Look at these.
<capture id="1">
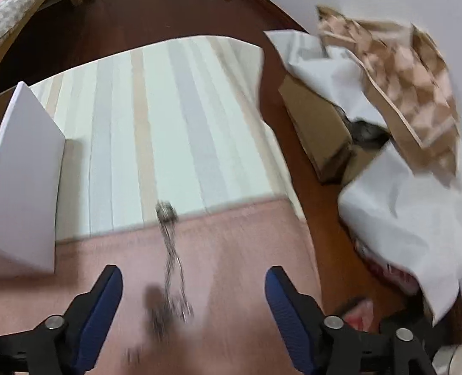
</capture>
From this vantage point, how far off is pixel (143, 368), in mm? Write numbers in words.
One hundred sixteen millimetres.
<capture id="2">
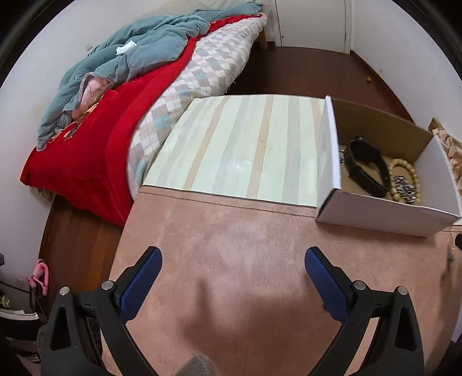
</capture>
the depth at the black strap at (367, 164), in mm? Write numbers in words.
One hundred eighty-two millimetres.
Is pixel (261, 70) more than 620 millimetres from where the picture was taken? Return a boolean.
True
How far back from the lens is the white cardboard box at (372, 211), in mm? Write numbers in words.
One hundred thirteen millimetres.
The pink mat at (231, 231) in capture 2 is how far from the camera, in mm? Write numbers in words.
One hundred eighty-five millimetres.
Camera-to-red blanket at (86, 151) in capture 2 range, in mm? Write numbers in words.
Two hundred sixty-two millimetres.
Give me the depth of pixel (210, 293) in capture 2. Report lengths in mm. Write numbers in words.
One hundred fifty-eight millimetres.
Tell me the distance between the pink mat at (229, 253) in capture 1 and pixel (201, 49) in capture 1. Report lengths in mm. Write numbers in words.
Two hundred nine millimetres.
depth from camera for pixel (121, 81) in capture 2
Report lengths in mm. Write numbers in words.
Four hundred forty millimetres.
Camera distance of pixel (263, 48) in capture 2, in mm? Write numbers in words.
One thousand five hundred one millimetres.
